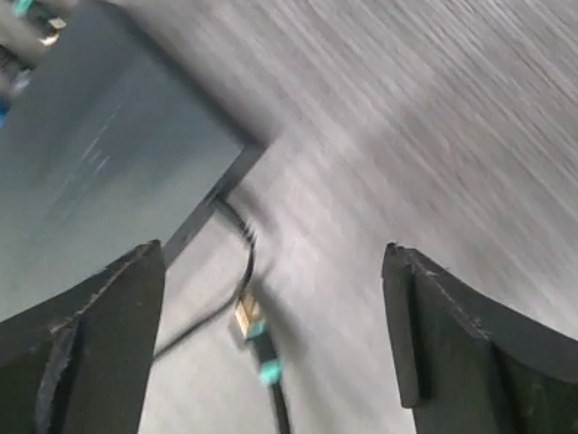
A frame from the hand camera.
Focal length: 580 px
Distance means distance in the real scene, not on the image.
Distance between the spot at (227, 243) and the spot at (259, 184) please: 3.1 cm
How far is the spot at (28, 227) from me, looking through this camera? 26.2 cm
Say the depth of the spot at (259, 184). 24.8 cm
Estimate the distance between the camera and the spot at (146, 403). 28.5 cm
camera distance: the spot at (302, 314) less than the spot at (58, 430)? No
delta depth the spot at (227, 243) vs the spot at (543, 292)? 4.0 cm
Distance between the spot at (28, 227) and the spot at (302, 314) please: 13.1 cm
